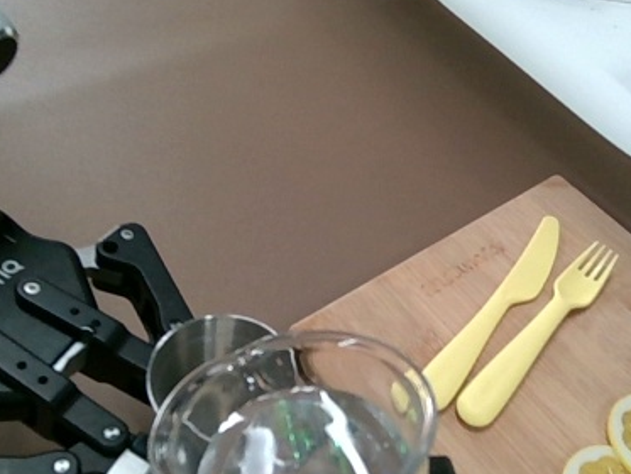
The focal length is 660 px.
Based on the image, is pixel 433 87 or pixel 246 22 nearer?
pixel 433 87

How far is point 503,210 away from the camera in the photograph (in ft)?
1.471

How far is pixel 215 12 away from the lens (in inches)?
24.27

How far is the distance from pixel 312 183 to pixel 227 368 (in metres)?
0.339

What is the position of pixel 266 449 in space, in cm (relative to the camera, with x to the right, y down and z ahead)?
(-1.1, 4.7, 14.4)

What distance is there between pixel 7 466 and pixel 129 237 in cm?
10.7

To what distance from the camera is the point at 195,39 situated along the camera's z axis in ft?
1.935

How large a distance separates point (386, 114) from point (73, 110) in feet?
0.799

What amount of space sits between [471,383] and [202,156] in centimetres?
26.2

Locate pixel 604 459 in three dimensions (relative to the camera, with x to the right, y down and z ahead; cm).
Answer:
(15.4, 11.8, 33.2)

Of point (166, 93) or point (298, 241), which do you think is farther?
point (166, 93)

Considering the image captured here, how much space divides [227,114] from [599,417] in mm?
349

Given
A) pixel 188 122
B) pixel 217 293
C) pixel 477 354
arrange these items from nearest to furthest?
pixel 477 354 < pixel 217 293 < pixel 188 122

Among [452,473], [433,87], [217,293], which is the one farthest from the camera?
[433,87]

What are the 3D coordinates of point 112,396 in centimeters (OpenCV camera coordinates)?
(-11.1, 8.8, 37.1)

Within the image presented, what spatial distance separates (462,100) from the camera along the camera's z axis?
55.1 centimetres

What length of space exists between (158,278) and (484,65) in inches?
16.36

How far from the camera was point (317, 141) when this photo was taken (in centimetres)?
51.1

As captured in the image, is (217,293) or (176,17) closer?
(217,293)

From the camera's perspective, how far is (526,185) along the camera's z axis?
1.602ft

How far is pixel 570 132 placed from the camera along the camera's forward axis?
0.531 meters

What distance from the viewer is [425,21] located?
0.627 m

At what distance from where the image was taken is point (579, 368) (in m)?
0.370
